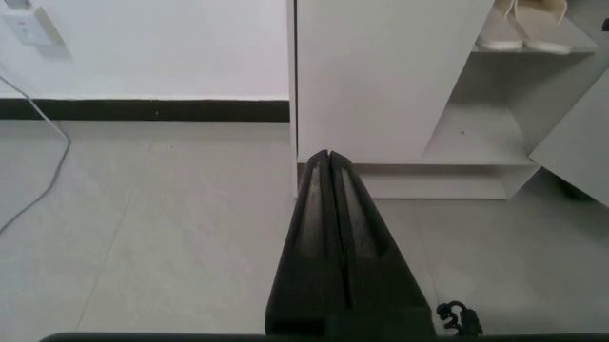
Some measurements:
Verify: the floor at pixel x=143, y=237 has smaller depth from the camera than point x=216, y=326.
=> No
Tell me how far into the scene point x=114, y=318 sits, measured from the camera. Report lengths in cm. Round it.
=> Roughly 48 cm
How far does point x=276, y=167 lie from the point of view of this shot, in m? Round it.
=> Roughly 0.66 m
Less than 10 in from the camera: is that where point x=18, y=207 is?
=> No
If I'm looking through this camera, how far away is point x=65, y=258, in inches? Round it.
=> Roughly 21 in
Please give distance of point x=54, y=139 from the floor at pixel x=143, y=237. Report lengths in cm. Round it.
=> Roughly 36 cm
